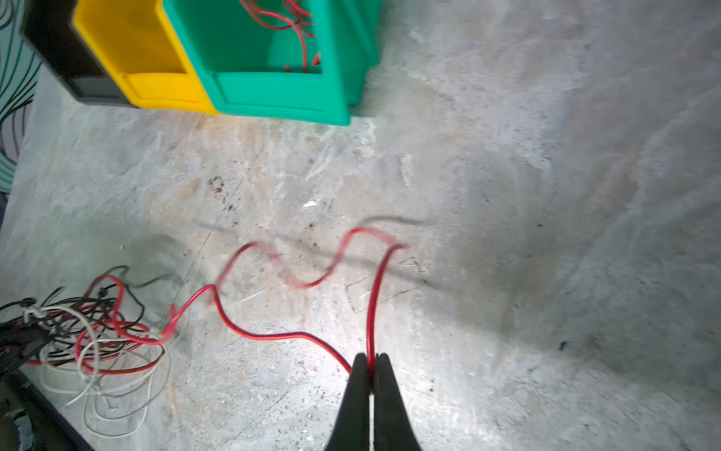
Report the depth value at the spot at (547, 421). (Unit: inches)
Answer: 5.3
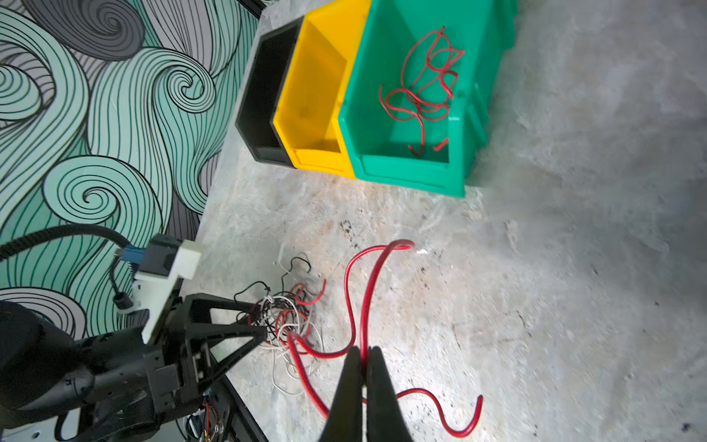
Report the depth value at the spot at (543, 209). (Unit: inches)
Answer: 7.6
